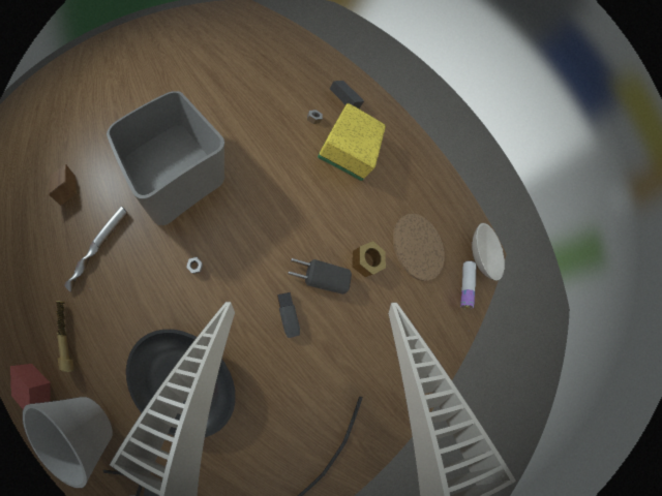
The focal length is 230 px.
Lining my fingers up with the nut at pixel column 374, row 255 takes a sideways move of six centimetres to the right.
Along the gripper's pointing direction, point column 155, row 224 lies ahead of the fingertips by seven centimetres.
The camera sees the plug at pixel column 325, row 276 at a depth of twenty-one centimetres.
